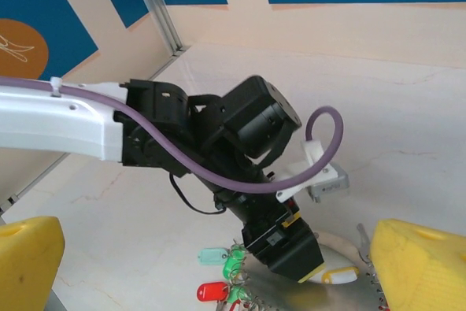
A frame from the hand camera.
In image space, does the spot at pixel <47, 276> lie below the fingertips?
yes
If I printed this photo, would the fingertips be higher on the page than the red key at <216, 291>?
yes
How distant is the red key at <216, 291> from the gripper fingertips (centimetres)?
37.2 cm
